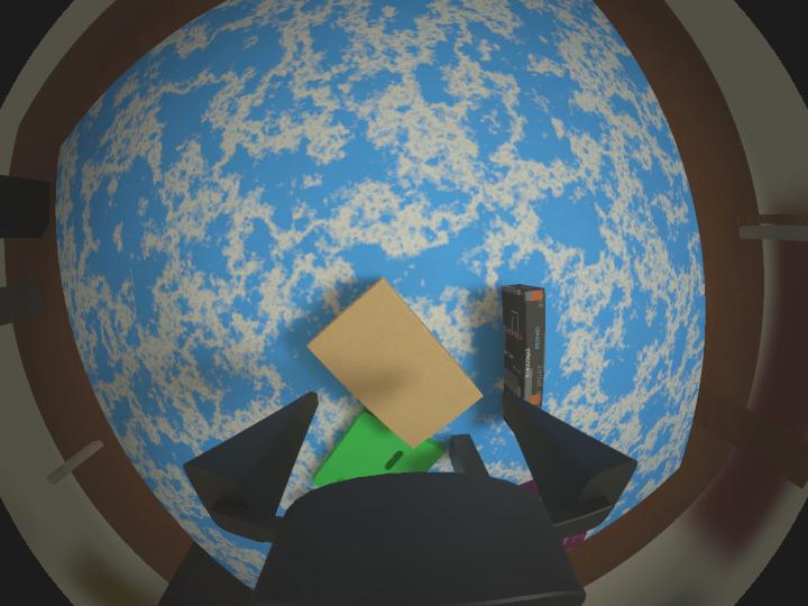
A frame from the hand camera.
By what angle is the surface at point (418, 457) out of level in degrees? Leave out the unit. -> 0
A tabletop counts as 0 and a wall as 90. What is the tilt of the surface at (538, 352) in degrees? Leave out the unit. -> 0
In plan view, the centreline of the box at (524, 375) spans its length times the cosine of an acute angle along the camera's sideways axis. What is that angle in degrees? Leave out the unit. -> 84
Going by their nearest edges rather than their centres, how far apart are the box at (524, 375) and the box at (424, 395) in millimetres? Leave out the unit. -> 37
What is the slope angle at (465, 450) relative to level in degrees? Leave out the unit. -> 90
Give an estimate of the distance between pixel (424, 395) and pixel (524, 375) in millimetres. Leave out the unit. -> 84
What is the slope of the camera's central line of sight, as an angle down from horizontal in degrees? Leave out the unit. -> 81
